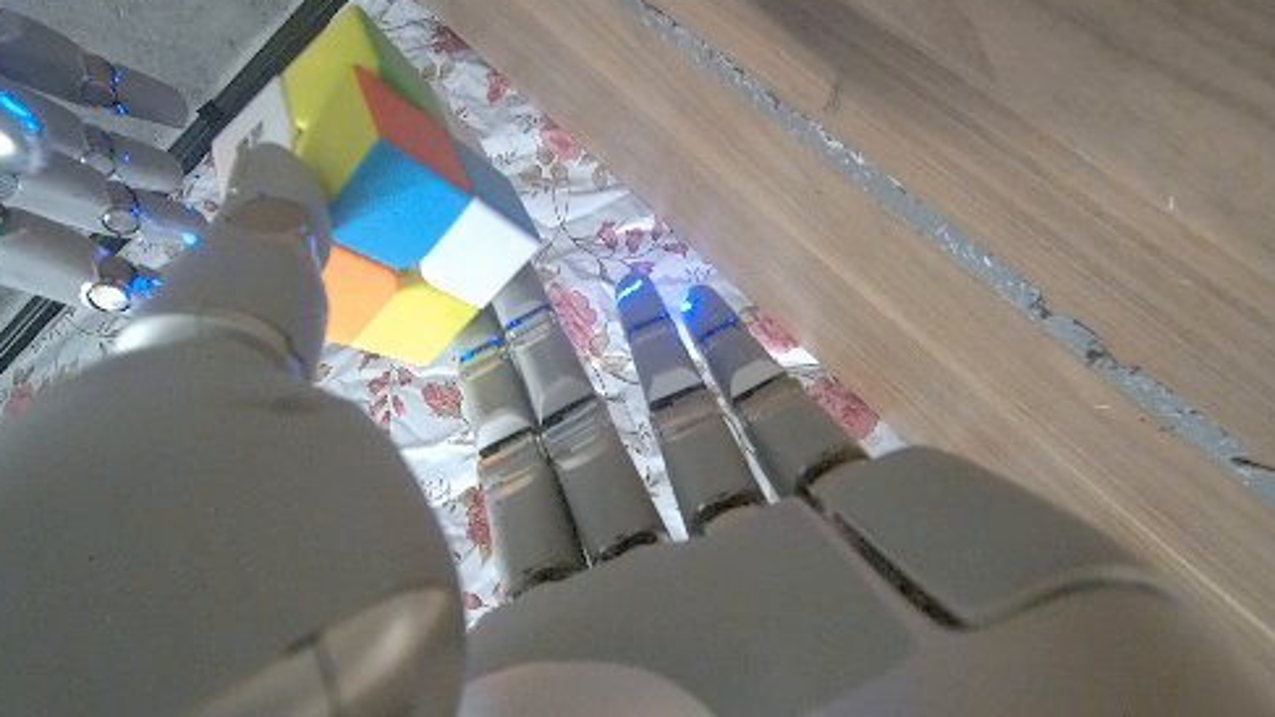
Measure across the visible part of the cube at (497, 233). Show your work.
Actual size ≈ 1.9 cm
Edge pixels: (456, 221), (539, 245)
Size in the image = √((539 − 456)² + (245 − 221)²) = 86 px
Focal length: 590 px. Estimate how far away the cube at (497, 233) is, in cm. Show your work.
Distance = focal length × actual size ÷ size in the image = 590 × 1.9 ÷ 86 = 13.0 cm
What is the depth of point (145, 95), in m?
0.211
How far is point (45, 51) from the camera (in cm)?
18.8
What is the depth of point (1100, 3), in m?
0.138
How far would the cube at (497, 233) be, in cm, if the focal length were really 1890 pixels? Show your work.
Distance = focal length × actual size ÷ size in the image = 1890 × 1.9 ÷ 86 = 41.8 cm
